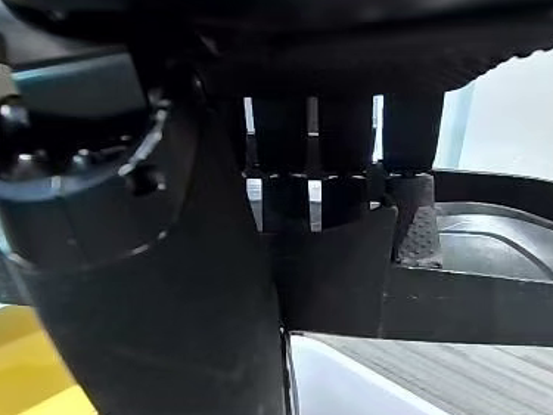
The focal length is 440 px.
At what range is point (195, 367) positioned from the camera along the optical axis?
70mm

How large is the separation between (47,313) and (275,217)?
6.2 centimetres

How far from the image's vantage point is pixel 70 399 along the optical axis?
0.812 m

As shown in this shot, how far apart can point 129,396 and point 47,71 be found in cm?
4.9

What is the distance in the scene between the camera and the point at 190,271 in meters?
0.065

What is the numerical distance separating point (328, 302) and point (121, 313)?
5.0 centimetres

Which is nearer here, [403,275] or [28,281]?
[28,281]

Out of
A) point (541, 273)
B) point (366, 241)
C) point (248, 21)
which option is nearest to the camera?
point (248, 21)

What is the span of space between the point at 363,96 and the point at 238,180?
1.31 inches

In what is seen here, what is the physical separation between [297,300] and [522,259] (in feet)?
0.437

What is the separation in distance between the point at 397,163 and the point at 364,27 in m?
0.063

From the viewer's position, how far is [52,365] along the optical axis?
899mm

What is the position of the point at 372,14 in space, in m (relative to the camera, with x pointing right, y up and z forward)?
(0.012, 0.024, 0.054)

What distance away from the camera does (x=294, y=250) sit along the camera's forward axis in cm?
9.7

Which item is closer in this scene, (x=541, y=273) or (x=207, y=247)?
(x=207, y=247)

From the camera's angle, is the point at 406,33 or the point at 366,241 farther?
the point at 366,241

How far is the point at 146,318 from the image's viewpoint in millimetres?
65

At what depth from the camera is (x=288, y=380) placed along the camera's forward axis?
0.092 m

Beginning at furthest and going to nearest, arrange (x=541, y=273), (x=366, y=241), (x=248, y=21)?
(x=541, y=273) → (x=366, y=241) → (x=248, y=21)

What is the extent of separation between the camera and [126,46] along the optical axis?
0.057m

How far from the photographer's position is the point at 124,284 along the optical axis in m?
0.062

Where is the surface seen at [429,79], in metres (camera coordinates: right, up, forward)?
(0.026, 0.021, 0.073)

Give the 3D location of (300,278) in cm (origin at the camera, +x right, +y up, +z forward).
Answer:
(0.6, -1.6, 9.9)
